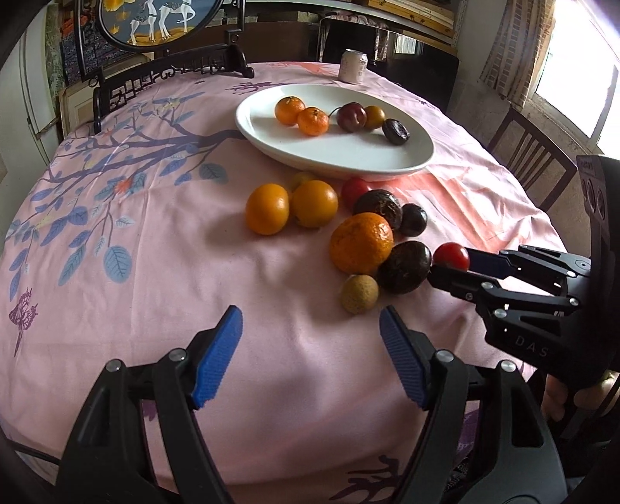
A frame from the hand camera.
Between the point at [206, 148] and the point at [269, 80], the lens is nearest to the point at [206, 148].
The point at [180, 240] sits 6.6 inches from the camera.
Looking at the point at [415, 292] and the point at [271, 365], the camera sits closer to the point at [271, 365].
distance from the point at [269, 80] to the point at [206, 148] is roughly 12.6 inches
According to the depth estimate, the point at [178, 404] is 1.9 inches from the camera.
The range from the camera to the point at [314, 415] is 4.2 inches.
